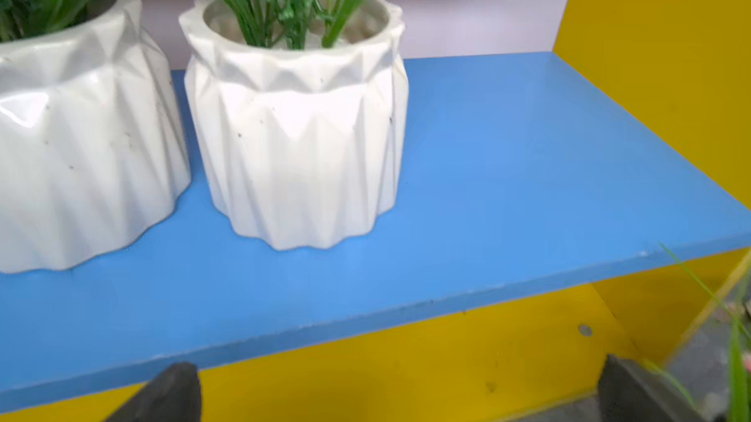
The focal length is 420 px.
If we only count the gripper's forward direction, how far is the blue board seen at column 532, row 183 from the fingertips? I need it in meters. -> 0.130 meters
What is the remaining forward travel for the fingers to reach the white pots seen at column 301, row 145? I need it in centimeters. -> 7.0 centimeters
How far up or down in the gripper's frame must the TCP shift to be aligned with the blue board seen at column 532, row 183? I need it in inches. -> 1.1 inches down
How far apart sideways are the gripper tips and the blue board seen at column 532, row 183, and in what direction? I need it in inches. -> 3.0 inches right
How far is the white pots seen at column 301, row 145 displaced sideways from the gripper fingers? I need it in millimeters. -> 32 millimeters left
